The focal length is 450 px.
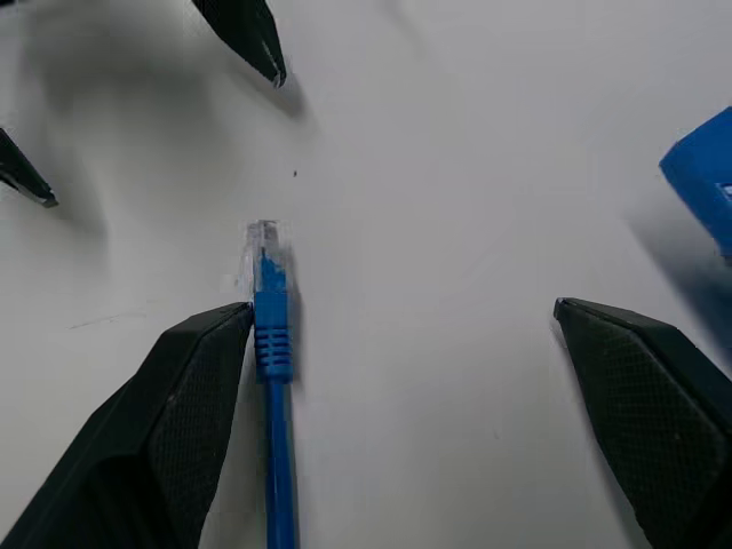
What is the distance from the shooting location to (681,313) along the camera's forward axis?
4.41 inches

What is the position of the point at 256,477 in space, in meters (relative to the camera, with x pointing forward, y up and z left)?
(0.095, -0.043, 0.022)

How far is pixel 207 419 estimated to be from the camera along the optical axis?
0.074 m

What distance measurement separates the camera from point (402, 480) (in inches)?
3.63

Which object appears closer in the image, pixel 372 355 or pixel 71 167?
pixel 372 355

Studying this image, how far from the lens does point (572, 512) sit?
0.290 ft

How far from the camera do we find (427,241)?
0.406 ft

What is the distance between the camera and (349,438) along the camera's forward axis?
0.096m

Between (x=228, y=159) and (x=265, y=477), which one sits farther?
(x=228, y=159)

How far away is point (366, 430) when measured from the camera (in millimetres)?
97

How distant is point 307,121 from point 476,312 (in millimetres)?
86

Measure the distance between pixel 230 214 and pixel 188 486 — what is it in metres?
0.082

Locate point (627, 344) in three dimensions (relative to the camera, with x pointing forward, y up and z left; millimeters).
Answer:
(74, -12, -44)

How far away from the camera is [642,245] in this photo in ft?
0.403

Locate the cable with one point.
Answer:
(272,344)

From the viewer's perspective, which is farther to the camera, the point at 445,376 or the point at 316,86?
the point at 316,86

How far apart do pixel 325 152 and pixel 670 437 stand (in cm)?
11.6

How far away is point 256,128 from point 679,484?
0.467 ft
